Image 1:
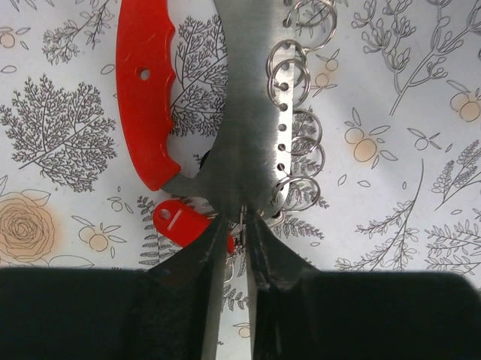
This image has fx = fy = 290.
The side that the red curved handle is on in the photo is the left.
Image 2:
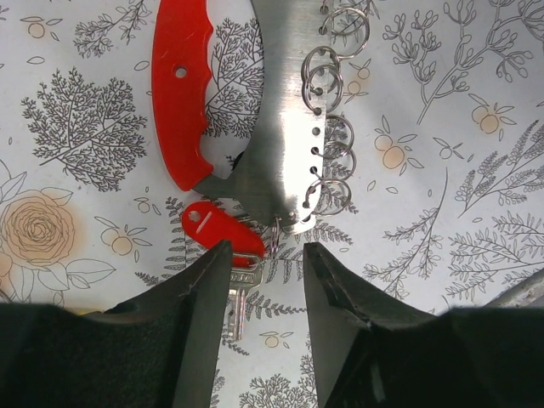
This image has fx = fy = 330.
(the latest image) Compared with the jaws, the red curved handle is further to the left in the image.
